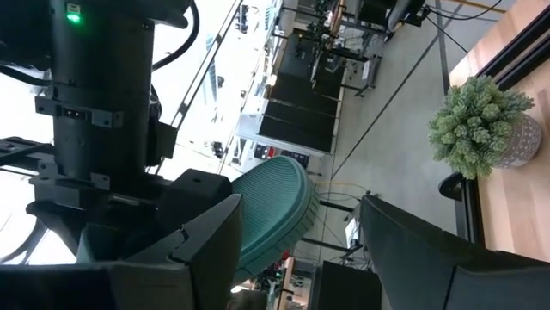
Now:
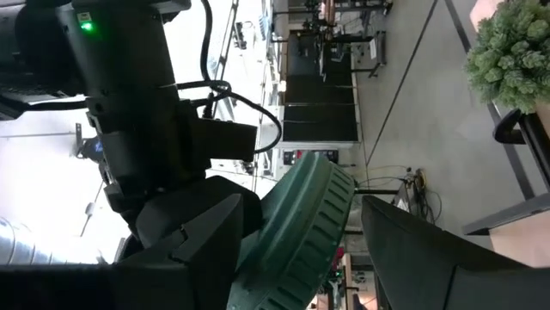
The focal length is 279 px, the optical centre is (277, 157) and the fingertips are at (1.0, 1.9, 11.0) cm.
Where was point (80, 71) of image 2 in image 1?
[54, 55]
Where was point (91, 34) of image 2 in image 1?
[76, 26]
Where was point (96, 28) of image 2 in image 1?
[83, 23]
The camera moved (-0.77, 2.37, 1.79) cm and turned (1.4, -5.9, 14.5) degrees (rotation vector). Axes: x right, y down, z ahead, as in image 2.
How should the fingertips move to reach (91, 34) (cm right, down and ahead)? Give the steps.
Same point in image 1: (76, 26)
Lens distortion: small
Corrected for the turn = (76, 26) rotated by (-1.4, 5.9, -14.5) degrees = (95, 89)
Parallax in y = 89 − 34 = 55 px
Pixels from centre = 89 − 157 = -68 px
Depth = (focal length × move down − pixels from centre × move ahead) / parallax = (279 × 2.37 − (-68) × 1.79) / 55 = (661.23 − (-121.72)) / 55 = 782.95 / 55 = 14.2 cm
Right of the camera ≈ -9.6 cm
Down from the camera ≈ -6.4 cm
Offset = (right, down, depth) − fingertips = (-9.6, -6.4, 14.2) − (1.0, 1.9, 11.0) = (-10.6, -8.3, 3.2) cm
Is that point where the fingertips would close? no
